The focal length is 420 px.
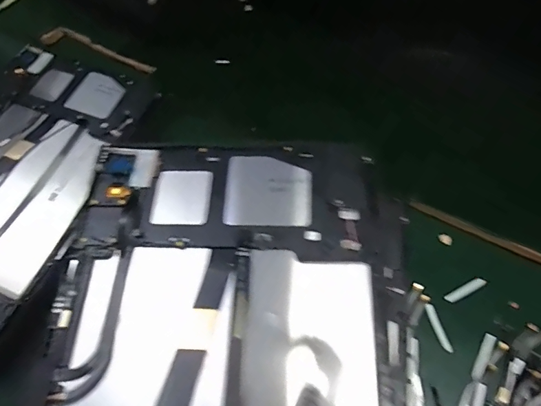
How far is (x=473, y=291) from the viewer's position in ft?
0.963

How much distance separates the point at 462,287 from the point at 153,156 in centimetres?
22.5

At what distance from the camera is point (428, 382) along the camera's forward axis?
26.8 cm

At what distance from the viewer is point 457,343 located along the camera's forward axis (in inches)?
10.95

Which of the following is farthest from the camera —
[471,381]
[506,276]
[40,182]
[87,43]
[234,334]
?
[87,43]

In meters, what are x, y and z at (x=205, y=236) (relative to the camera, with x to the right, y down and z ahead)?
(-0.032, 0.016, 0.206)

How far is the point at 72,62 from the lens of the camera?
0.376 m

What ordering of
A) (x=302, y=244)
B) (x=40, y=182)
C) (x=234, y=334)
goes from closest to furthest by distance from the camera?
(x=234, y=334) < (x=302, y=244) < (x=40, y=182)

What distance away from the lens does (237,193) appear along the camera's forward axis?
8.51 inches

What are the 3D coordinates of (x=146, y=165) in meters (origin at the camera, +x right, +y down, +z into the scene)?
(-0.067, -0.020, 0.226)

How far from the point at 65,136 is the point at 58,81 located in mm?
56

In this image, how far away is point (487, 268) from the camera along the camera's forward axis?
302mm

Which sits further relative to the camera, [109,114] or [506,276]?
[109,114]

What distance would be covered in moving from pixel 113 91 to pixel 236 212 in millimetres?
211

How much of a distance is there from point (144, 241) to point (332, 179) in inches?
3.89

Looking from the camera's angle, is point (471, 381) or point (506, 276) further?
point (506, 276)

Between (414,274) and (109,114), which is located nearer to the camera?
(414,274)

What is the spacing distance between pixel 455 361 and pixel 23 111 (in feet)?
1.265

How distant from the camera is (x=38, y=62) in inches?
14.82

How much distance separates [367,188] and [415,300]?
11.8 centimetres

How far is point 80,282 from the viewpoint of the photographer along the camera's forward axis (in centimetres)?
19.9

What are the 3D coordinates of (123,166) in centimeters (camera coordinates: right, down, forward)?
(-7.9, -2.0, 22.7)

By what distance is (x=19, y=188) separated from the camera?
0.327m
